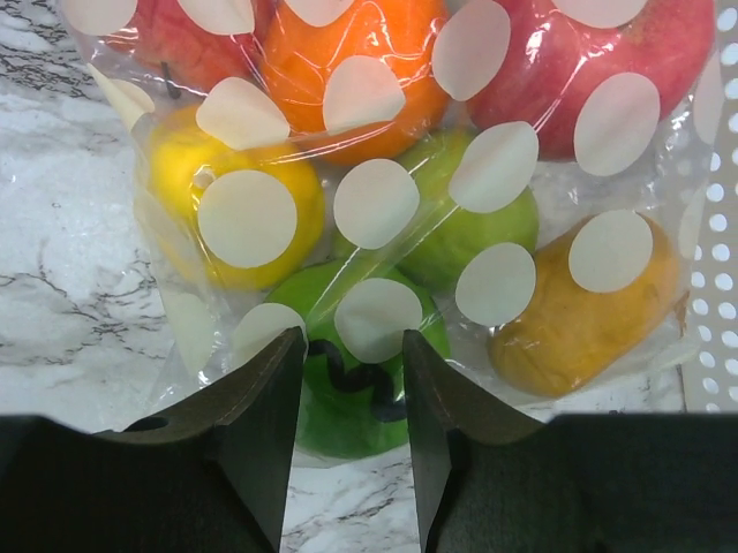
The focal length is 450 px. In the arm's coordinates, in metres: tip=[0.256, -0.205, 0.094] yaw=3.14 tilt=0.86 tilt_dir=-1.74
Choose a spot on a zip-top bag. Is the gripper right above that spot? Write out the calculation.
Zip-top bag: pixel (496, 167)
Where the gripper would land: (352, 339)
Error right in the picture ≈ 0.040 m
Error up in the picture ≈ 0.054 m
Picture right, in the arm's axes = (cos(yaw), sin(yaw)) = (cos(3.14), sin(3.14)) = (-1.000, 0.002)
Picture up, in the arm's axes = (-sin(yaw), cos(yaw)) = (-0.002, -1.000)
Move = error right * picture right + error up * picture up = 0.040 * (-1.000, 0.002) + 0.054 * (-0.002, -1.000) = (-0.040, -0.054) m
Goal = tip + move = (0.256, -0.205) + (-0.040, -0.054) = (0.216, -0.259) m
Distance to move = sqrt((-0.040)^2 + (-0.054)^2) = 0.067 m
Lined up (within 0.02 m)? 0.067 >= 0.02, so no
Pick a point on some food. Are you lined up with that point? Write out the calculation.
Food: pixel (359, 59)
Where the gripper would land: (352, 339)
Error right in the picture ≈ 0.000 m
Error up in the picture ≈ 0.087 m
Picture right, in the arm's axes = (cos(yaw), sin(yaw)) = (cos(3.14), sin(3.14)) = (-1.000, 0.002)
Picture up, in the arm's axes = (-sin(yaw), cos(yaw)) = (-0.002, -1.000)
Move = error right * picture right + error up * picture up = 0.000 * (-1.000, 0.002) + 0.087 * (-0.002, -1.000) = (0.000, -0.087) m
Goal = tip + move = (0.256, -0.205) + (0.000, -0.087) = (0.256, -0.292) m
Distance to move = sqrt(0.000^2 + (-0.087)^2) = 0.087 m
Lined up (within 0.02 m)? 0.087 >= 0.02, so no
